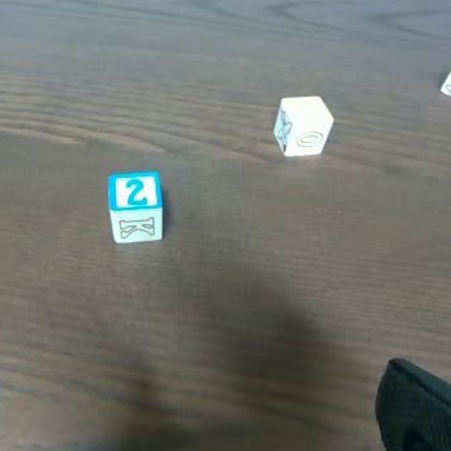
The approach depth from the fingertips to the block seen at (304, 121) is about 224 mm.
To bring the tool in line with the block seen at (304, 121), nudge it right.
